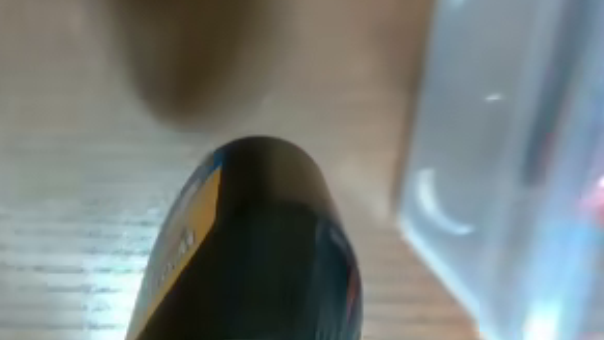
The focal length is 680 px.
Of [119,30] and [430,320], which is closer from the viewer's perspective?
[119,30]

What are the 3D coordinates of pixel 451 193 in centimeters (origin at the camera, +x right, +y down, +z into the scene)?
(5.1, 0.8, 24.3)

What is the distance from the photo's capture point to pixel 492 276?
0.26 meters

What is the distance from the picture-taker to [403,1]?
0.22 meters

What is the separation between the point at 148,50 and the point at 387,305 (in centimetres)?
12.5

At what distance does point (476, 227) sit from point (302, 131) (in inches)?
2.97

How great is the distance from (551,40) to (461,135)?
0.04m

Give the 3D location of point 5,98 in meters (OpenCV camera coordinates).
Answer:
(-0.089, -0.022, 0.194)

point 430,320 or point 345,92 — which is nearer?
point 345,92

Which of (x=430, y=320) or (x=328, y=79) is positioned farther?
(x=430, y=320)

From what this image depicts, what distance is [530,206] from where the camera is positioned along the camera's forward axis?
0.25 m

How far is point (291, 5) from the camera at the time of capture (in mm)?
209

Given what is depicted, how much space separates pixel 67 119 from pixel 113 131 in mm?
14

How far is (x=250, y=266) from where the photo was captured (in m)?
0.11

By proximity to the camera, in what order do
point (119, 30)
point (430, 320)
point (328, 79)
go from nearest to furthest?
point (119, 30) → point (328, 79) → point (430, 320)

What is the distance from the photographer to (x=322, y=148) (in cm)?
22.5

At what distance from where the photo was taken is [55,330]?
0.721 ft

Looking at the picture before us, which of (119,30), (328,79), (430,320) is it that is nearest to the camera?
(119,30)

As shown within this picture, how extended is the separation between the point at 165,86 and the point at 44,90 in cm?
3.6

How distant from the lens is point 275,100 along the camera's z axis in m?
0.22

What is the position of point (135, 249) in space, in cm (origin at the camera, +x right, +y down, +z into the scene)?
(-5.5, 2.7, 21.9)

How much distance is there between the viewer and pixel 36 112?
197mm

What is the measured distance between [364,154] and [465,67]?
0.04 metres
